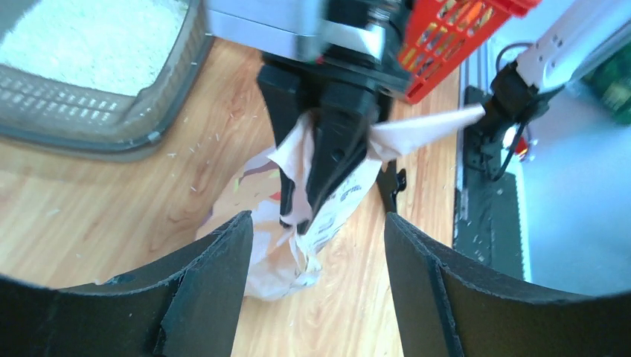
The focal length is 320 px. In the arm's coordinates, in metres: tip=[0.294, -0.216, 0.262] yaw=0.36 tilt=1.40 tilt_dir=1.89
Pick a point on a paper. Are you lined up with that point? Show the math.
Paper: pixel (286, 267)
Spot straight below the gripper: (283, 273)
Gap right in the picture: about 0.001 m
Gap up in the picture: about 0.003 m
Picture right, in the arm's axes = (cos(yaw), sin(yaw)) = (cos(0.36), sin(0.36)) = (0.936, 0.352)
Picture up, in the arm's axes = (-sin(yaw), cos(yaw)) = (-0.352, 0.936)
Move = gap right * picture right + gap up * picture up = 0.001 * (0.936, 0.352) + 0.003 * (-0.352, 0.936) = (0.000, 0.003) m
New position = tip + move = (0.294, -0.216) + (0.000, 0.003) = (0.294, -0.213) m
Distance to move = sqrt(0.000^2 + 0.003^2) = 0.003 m
Lined up (within 0.02 m)? 0.003 < 0.02, so yes
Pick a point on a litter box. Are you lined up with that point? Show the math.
Litter box: pixel (77, 120)
Spot straight below the gripper: (283, 273)
Gap right in the picture: about -0.213 m
Gap up in the picture: about 0.154 m
Picture right, in the arm's axes = (cos(yaw), sin(yaw)) = (cos(0.36), sin(0.36)) = (0.936, 0.352)
Picture up, in the arm's axes = (-sin(yaw), cos(yaw)) = (-0.352, 0.936)
Move = gap right * picture right + gap up * picture up = -0.213 * (0.936, 0.352) + 0.154 * (-0.352, 0.936) = (-0.254, 0.069) m
New position = tip + move = (0.294, -0.216) + (-0.254, 0.069) = (0.040, -0.147) m
Distance to move = sqrt((-0.254)^2 + 0.069^2) = 0.263 m
Lined up (within 0.02 m)? 0.263 >= 0.02, so no
